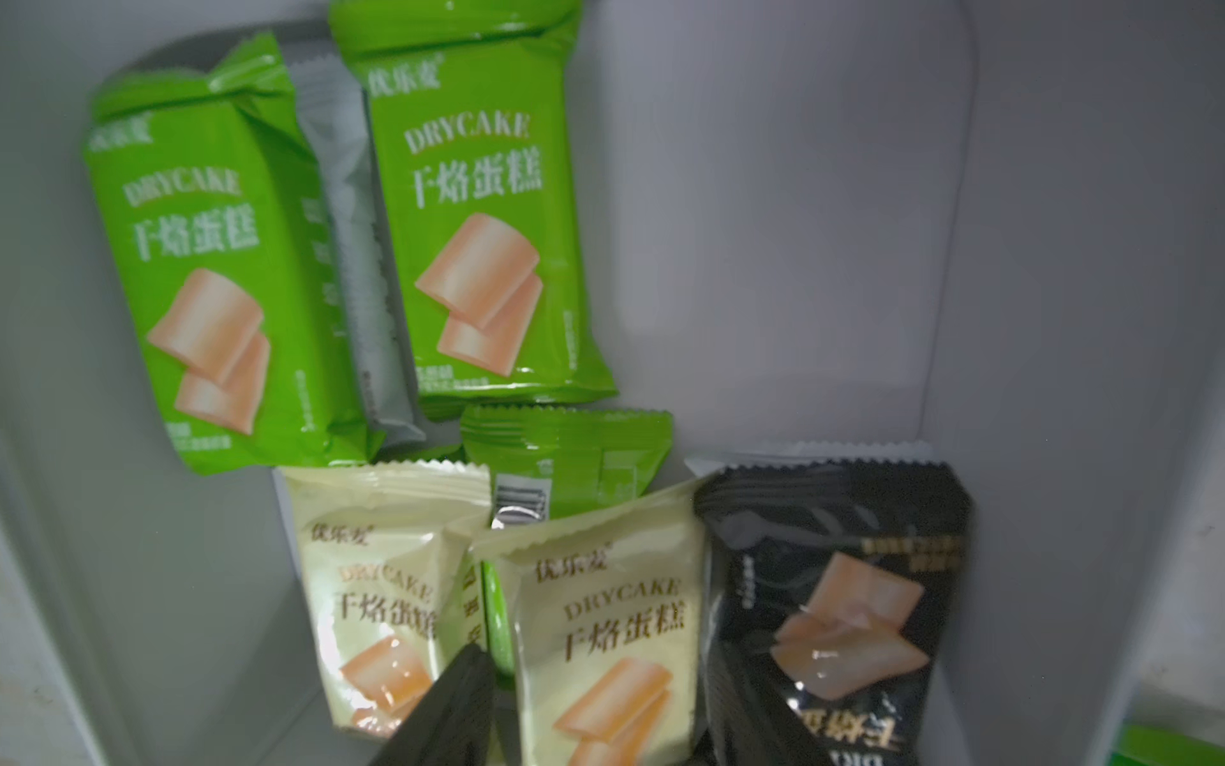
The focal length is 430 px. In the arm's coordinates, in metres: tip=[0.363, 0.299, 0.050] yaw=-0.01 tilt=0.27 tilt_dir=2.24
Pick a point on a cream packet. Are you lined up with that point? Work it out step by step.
Cream packet: pixel (601, 572)
Where the gripper would land: (607, 643)
Gap right in the image ≈ -0.001 m
Gap up in the image ≈ 0.016 m
Image right, in the arm's axes = (cos(yaw), sin(yaw)) = (cos(-0.01), sin(-0.01)) = (1.000, -0.010)
Image up, in the arm's axes = (-sin(yaw), cos(yaw)) = (0.010, 1.000)
Move = gap right × image right + gap up × image up = -0.001 × (1.000, -0.010) + 0.016 × (0.010, 1.000) = (-0.001, 0.016) m
Goal = tip + move = (0.363, 0.299) + (-0.001, 0.016) = (0.362, 0.315) m
Distance to move = √((-0.001)² + 0.016²) = 0.016 m
Lined up (within 0.02 m)? 0.016 < 0.02, so yes
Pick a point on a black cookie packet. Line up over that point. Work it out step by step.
Black cookie packet: pixel (839, 540)
Where the gripper would land: (607, 643)
Gap right in the image ≈ 0.046 m
Gap up in the image ≈ 0.027 m
Image right, in the arm's axes = (cos(yaw), sin(yaw)) = (cos(-0.01), sin(-0.01)) = (1.000, -0.010)
Image up, in the arm's axes = (-sin(yaw), cos(yaw)) = (0.010, 1.000)
Move = gap right × image right + gap up × image up = 0.046 × (1.000, -0.010) + 0.027 × (0.010, 1.000) = (0.046, 0.027) m
Goal = tip + move = (0.363, 0.299) + (0.046, 0.027) = (0.409, 0.326) m
Distance to move = √(0.046² + 0.027²) = 0.053 m
Lined up to begin with (within 0.02 m)? 0.053 ≥ 0.02, so no
